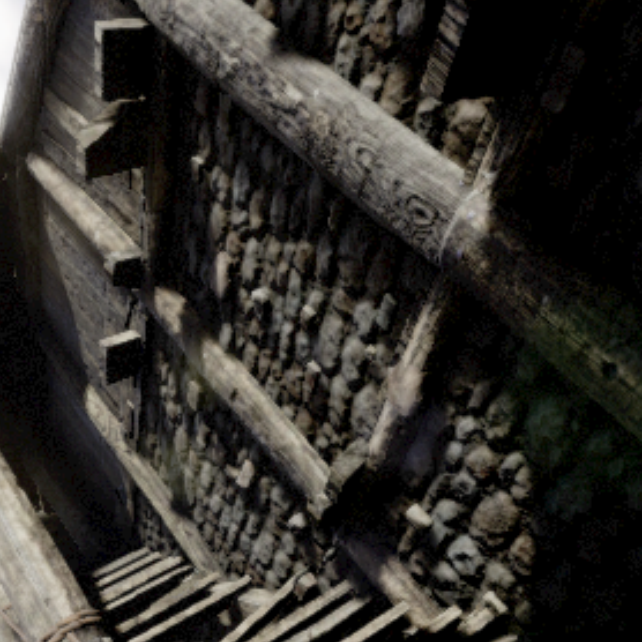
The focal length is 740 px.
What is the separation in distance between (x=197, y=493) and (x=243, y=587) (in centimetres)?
108

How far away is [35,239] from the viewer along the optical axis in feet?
28.3

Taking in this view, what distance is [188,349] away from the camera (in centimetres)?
625

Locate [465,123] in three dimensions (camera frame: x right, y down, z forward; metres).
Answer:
(0.64, -0.85, 3.56)

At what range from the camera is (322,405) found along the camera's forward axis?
5.09 m

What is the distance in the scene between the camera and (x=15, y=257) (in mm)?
9460

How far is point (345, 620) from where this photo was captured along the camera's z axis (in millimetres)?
4872

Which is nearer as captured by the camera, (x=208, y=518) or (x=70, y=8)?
(x=70, y=8)

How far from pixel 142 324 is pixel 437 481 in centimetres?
369

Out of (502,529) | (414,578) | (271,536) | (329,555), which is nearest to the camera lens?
(502,529)

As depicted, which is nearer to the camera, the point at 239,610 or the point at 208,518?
the point at 239,610

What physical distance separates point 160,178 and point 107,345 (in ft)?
5.94

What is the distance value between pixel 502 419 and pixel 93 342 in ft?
18.7

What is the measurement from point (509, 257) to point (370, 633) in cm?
256

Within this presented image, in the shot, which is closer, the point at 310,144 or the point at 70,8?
the point at 310,144

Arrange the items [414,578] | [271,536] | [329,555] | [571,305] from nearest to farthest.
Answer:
[571,305] < [414,578] < [329,555] < [271,536]

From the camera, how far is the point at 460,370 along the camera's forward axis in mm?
3931

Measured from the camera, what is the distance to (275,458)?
557cm

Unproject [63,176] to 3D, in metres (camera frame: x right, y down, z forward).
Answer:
(-2.56, -1.39, 7.56)

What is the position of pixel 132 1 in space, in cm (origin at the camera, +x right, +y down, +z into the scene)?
(-136, -224, 572)

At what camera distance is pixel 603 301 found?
3.08 meters

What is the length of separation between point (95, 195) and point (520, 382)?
4918 mm

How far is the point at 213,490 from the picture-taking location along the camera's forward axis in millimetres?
6864
